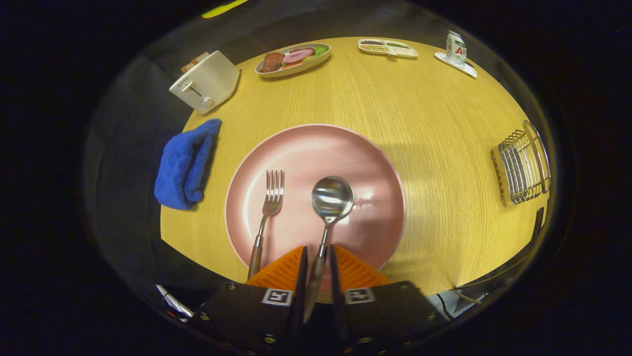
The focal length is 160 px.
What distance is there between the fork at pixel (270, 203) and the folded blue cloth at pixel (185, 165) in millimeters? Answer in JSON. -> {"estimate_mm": 163}
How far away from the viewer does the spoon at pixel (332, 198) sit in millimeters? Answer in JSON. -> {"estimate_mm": 162}
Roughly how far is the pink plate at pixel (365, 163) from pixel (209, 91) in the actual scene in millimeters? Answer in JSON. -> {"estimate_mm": 372}
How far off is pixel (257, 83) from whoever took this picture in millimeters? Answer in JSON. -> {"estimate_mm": 306}
